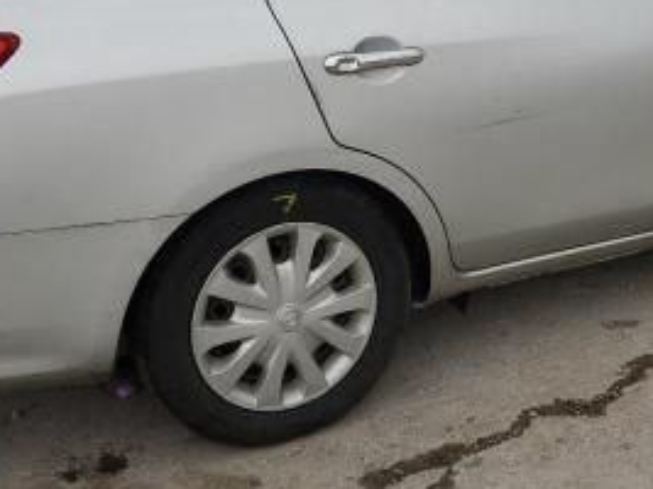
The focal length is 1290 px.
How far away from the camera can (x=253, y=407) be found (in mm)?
3143

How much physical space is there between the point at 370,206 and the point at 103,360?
71cm

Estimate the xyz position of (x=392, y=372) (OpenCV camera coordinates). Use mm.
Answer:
(183, 350, 3584)

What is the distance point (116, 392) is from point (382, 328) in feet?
2.37

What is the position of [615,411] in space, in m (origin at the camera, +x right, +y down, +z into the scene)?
(0.74, 0.43, 3.31)

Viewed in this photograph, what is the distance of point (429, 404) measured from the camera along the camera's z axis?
3418 millimetres

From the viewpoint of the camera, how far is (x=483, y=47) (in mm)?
3073

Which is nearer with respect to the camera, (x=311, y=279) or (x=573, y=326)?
(x=311, y=279)

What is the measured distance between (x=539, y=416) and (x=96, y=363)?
3.71ft

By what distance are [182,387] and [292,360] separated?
0.28m

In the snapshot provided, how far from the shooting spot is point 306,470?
10.3 ft

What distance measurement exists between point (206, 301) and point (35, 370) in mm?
399

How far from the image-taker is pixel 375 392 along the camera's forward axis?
3473 mm

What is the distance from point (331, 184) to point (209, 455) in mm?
746

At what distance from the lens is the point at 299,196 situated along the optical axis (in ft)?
9.78

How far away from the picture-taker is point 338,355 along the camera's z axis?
10.6 ft

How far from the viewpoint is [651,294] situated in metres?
3.94

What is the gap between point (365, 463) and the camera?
125 inches

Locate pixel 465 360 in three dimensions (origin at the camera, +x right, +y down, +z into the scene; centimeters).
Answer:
(39, 32, 364)
